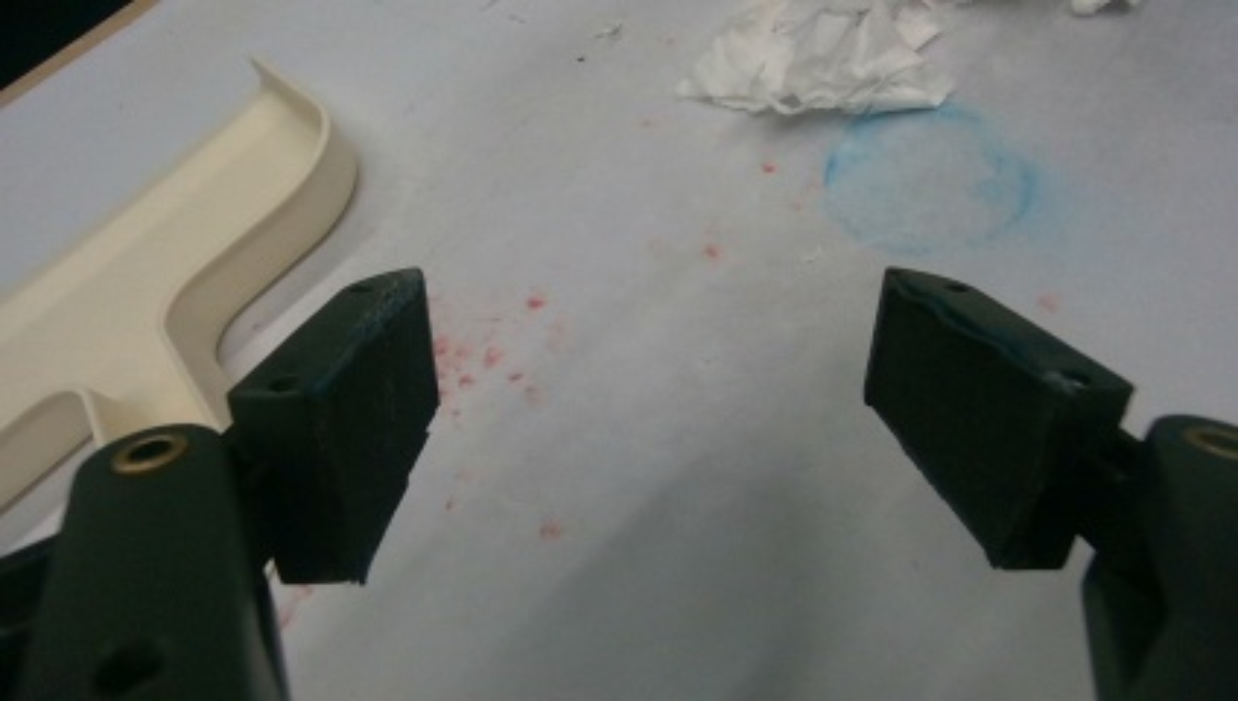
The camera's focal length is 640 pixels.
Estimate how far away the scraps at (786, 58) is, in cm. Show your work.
Actual size ≈ 6.2 cm
Edges: (699, 58), (924, 58)
Size in the image = 924 − 699 = 225 px
Depth = focal length × actual size / size in the image = 640 × 6.2 / 225 = 17.6 cm
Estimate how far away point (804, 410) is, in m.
0.13
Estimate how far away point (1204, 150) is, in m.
0.13
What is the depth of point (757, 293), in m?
0.14
